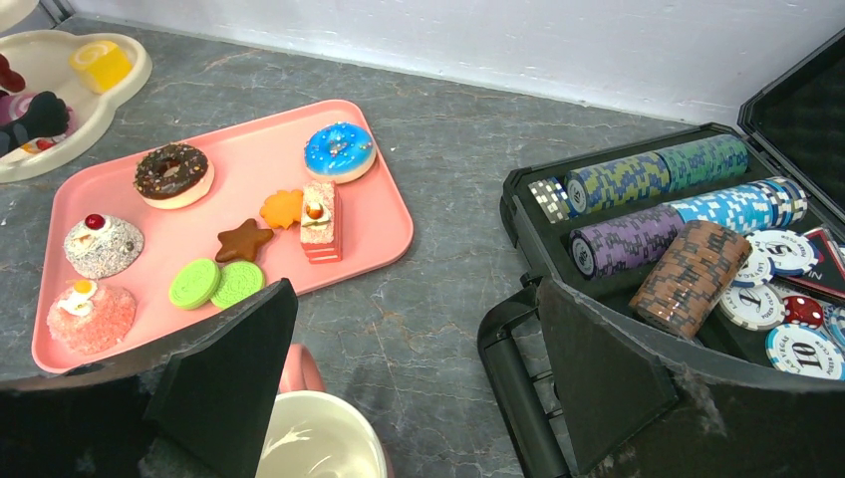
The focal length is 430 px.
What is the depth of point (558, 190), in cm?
31.9
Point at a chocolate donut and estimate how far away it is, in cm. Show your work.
Location: (171, 169)
Edges: (135, 188), (203, 154)
Span in the image = √((203 - 135)² + (188 - 154)²) = 76 px
True span ≈ 6.5 cm
Depth = focal length · true span / span in the image = 430 · 6.5 / 76 = 36.8 cm
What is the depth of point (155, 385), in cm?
7.1
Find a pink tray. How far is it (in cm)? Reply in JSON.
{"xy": [253, 149], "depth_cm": 44.5}
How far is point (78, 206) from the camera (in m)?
0.413
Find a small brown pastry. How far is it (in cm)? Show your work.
Location: (241, 241)
Edges: (221, 241), (270, 239)
Span in the image = √((270 - 221)² + (241 - 239)²) = 49 px
True span ≈ 4.3 cm
Depth = focal length · true span / span in the image = 430 · 4.3 / 49 = 37.7 cm
